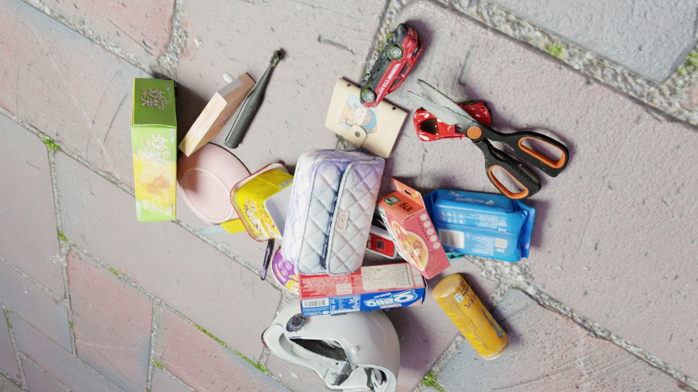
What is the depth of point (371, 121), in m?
0.73
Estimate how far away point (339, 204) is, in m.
0.72
